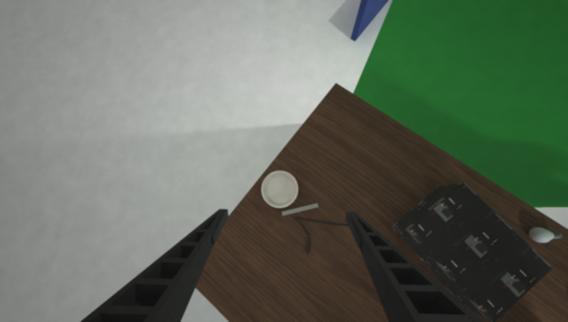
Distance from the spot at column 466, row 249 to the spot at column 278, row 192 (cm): 34 centimetres
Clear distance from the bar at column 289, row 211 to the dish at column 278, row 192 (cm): 1 centimetre
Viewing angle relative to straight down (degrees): 13 degrees
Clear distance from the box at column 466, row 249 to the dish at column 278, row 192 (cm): 20 centimetres
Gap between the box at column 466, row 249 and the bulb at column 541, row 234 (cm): 5 centimetres
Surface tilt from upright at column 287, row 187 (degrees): 90 degrees
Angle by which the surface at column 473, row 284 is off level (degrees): 0 degrees
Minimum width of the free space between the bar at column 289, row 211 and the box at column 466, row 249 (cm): 15 centimetres
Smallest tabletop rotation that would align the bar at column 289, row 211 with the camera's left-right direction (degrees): 13 degrees
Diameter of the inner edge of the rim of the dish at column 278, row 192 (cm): 7 centimetres
